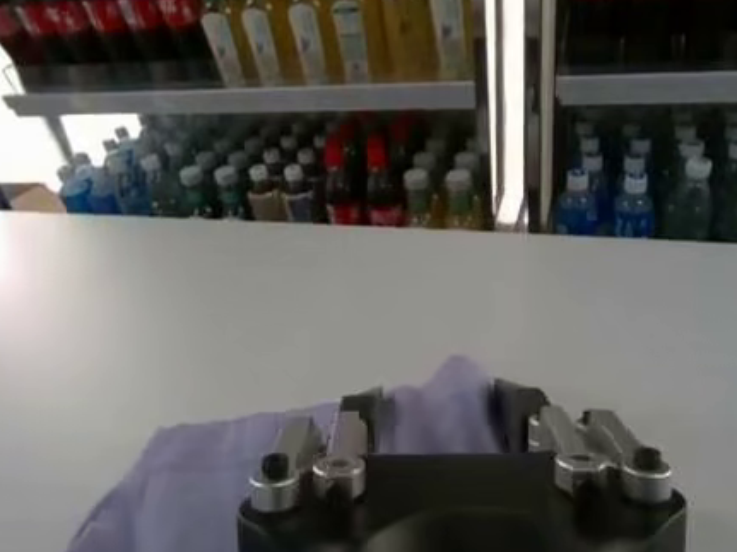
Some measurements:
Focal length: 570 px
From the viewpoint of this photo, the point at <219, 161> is one hundred thirteen centimetres away.
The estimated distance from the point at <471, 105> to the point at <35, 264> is sixty centimetres.
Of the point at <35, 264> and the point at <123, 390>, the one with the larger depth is the point at <35, 264>.
